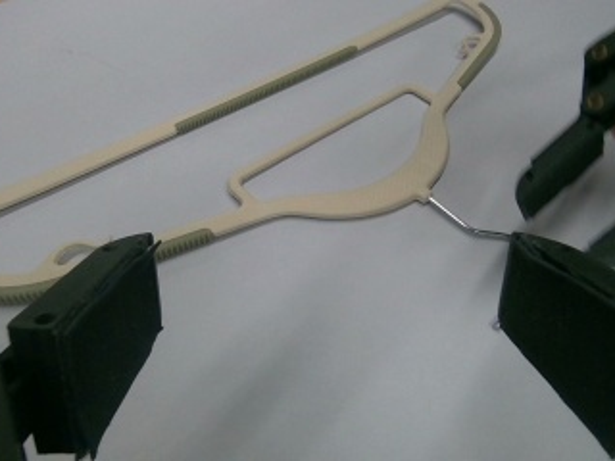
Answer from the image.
Estimate the real-world distance between the spot at 177,438 and the spot at 114,248. I need it in inches. A rough figure will do.
Answer:
approximately 3 inches
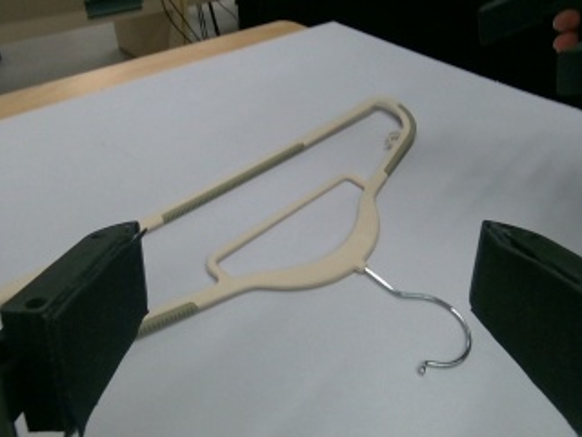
Estimate the real-world distance between the spot at 488,193 and the spot at 35,172. I need it in inches. A rough figure will do.
Answer:
approximately 15 inches
